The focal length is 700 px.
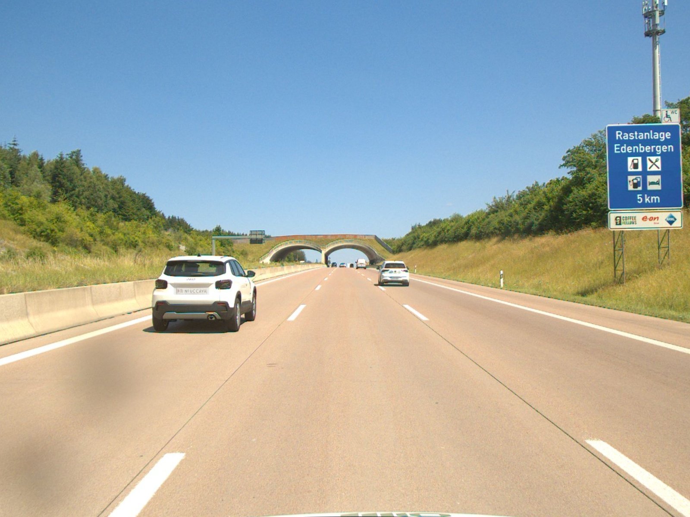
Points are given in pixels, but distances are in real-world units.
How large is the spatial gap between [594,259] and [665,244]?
6.11 meters

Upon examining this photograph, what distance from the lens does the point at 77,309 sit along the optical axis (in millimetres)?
16011

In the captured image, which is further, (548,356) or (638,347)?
(638,347)

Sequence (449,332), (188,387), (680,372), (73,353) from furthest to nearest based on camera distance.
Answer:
(449,332), (73,353), (680,372), (188,387)

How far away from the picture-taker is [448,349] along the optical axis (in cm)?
1196

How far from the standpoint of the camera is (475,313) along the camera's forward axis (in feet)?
65.5

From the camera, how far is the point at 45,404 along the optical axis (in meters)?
7.33

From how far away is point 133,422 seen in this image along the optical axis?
6.61m

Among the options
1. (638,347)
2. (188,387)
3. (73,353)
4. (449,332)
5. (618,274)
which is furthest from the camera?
(618,274)

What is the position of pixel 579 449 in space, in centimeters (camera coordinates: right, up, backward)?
(191, -149, -566)

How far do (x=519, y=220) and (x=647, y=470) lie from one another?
231 ft

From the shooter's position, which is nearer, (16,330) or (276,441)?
(276,441)

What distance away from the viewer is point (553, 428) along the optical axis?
20.8 feet

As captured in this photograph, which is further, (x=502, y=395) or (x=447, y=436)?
(x=502, y=395)

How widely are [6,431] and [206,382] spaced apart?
2.70 metres

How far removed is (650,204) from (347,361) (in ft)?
73.7

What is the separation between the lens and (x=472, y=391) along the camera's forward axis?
8.17m

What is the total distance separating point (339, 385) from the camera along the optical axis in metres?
8.48

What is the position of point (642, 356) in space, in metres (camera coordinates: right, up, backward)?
(4.82, -1.51, -11.20)

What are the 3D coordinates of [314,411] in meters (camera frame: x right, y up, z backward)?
(-0.31, -1.49, -7.10)

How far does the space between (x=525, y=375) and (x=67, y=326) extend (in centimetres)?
1011

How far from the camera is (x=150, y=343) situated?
12636mm

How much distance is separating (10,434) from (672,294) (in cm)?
2375
